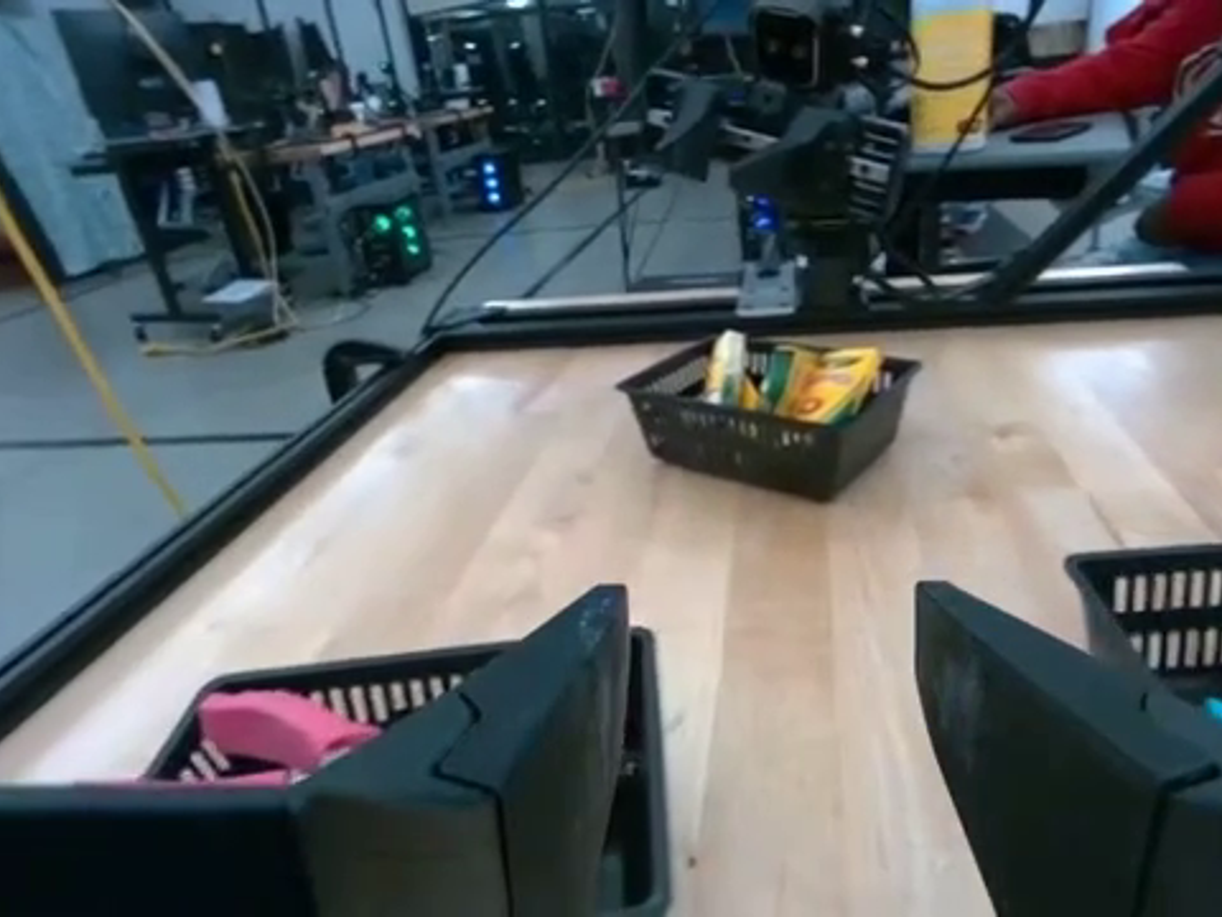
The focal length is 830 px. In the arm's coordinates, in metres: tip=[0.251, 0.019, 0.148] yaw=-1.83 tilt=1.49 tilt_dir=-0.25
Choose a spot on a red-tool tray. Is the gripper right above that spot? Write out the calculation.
Red-tool tray: at (276, 727)
Spot straight below the gripper: below the image
Offset right in the image ≈ -0.153 m
Offset up in the image ≈ 0.112 m
Image right, in the arm's axes = (cos(yaw), sin(yaw)) = (cos(-1.83), sin(-1.83)) = (-0.256, -0.967)
Image up, in the arm's axes = (-sin(yaw), cos(yaw)) = (0.967, -0.256)
Move = offset right × image right + offset up × image up = -0.153 × (-0.256, -0.967) + 0.112 × (0.967, -0.256) = (0.147, 0.119) m
Goal = tip + move = (0.251, 0.019) + (0.147, 0.119) = (0.398, 0.138) m
Length of the move = √(0.147² + 0.119²) = 0.189 m
Lined up (within 0.02 m)? 0.189 ≥ 0.02, so no
